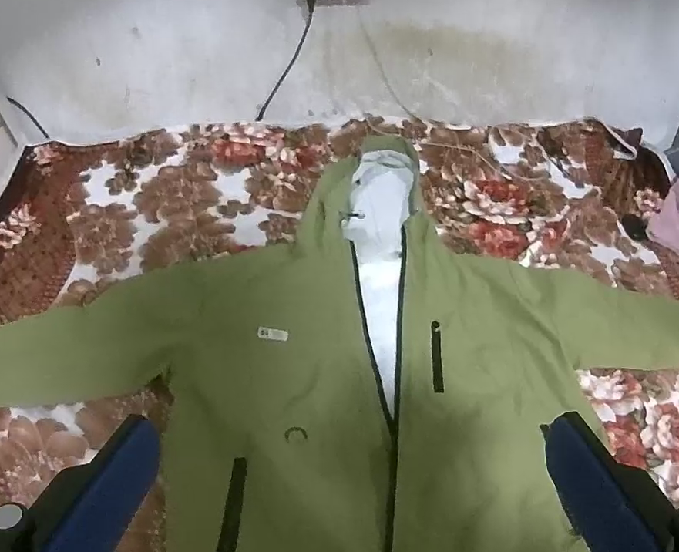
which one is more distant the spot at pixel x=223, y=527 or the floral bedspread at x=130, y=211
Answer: The floral bedspread at x=130, y=211
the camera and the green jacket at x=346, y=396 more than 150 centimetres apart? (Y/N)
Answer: N
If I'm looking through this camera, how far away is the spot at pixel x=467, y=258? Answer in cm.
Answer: 95.9 centimetres
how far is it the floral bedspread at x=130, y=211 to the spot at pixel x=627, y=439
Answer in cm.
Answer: 113.0 centimetres
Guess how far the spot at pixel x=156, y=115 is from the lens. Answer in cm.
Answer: 119.5 centimetres
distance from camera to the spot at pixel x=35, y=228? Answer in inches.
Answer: 37.5 inches
